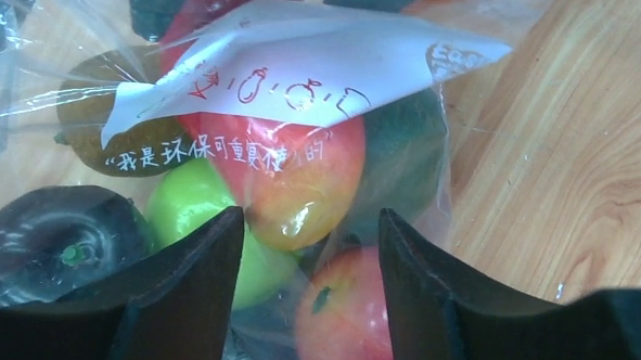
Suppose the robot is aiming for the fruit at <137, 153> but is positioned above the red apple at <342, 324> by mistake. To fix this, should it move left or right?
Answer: Left
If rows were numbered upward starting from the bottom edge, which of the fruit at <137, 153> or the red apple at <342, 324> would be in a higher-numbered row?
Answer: The fruit
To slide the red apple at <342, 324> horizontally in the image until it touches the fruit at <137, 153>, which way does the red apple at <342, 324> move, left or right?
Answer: Left
